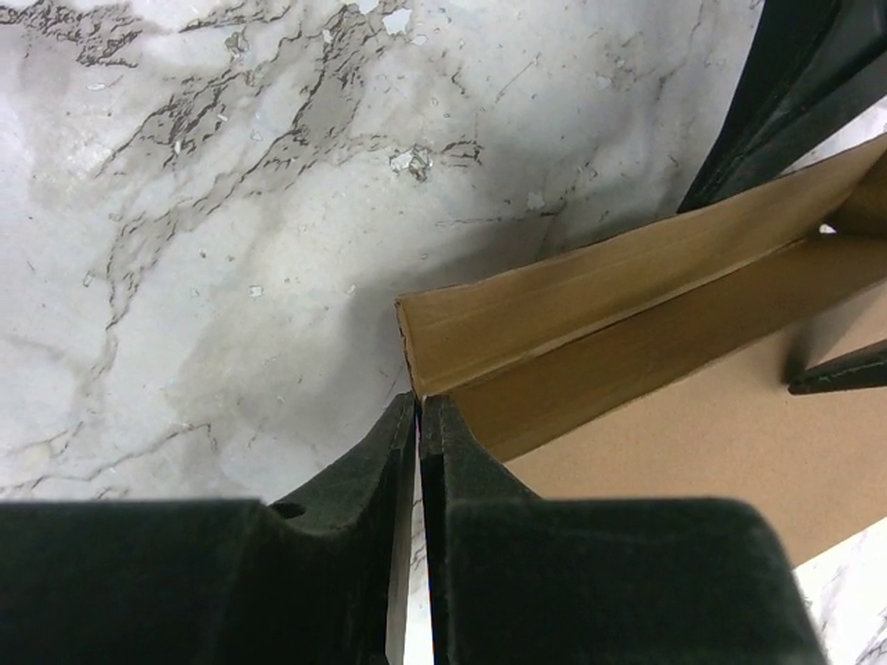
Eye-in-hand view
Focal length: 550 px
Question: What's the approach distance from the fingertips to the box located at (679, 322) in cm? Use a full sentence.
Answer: The axial distance from the jaws to the box located at (679, 322) is 3.3 cm.

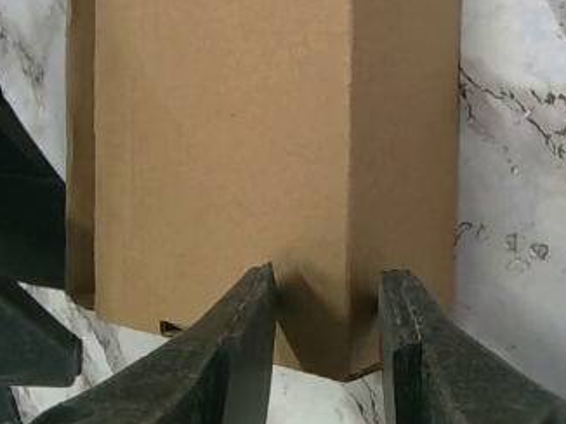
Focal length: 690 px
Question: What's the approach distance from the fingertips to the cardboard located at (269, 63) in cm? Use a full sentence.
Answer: The axial distance from the jaws to the cardboard located at (269, 63) is 4.0 cm.

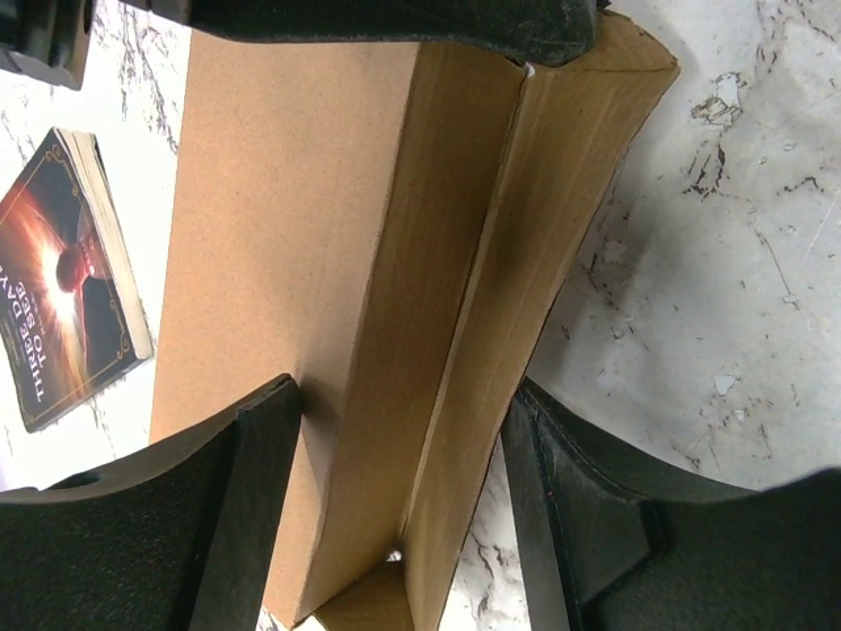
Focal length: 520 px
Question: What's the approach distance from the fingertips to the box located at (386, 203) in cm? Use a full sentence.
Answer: The axial distance from the jaws to the box located at (386, 203) is 1.4 cm.

